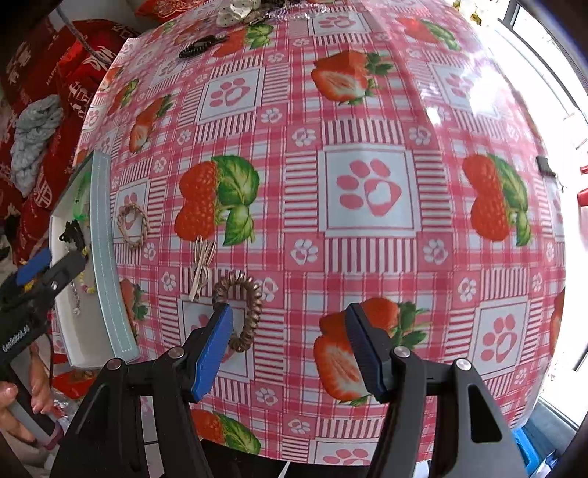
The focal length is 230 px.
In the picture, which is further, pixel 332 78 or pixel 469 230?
pixel 332 78

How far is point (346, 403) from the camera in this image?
14.4 cm

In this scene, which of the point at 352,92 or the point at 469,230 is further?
the point at 352,92

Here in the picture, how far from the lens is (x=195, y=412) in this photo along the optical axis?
17.8 cm

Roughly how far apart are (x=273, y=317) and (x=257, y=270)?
38mm

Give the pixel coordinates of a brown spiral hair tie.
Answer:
[242,313]

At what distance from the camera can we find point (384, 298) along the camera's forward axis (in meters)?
0.145

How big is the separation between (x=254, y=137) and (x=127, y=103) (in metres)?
0.294

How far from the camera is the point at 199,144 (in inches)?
7.63

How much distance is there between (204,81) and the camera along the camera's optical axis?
203 millimetres

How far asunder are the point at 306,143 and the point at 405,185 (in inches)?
3.28

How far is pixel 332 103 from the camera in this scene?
164 mm

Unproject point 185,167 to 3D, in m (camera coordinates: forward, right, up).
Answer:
(0.196, -0.101, 0.082)

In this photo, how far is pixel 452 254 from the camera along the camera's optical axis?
0.439 ft

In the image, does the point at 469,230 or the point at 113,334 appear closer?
the point at 469,230

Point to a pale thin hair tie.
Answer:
(202, 268)

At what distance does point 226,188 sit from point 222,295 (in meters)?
0.088

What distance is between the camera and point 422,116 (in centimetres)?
14.3

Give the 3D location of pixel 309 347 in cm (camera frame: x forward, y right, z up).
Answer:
(15.6, 1.6, -7.1)
